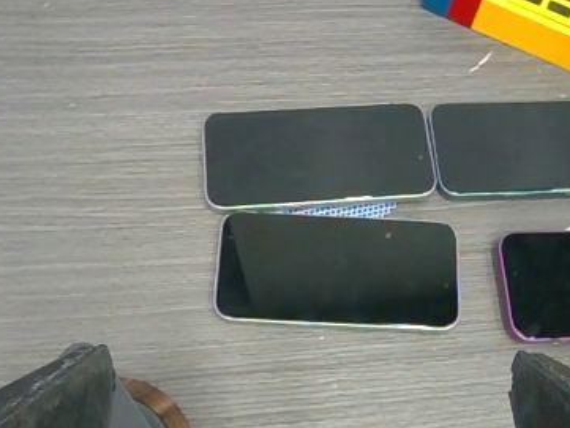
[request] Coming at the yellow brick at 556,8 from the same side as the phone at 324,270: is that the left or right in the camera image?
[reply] Left
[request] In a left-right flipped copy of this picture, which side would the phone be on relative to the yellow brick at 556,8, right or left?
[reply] Right
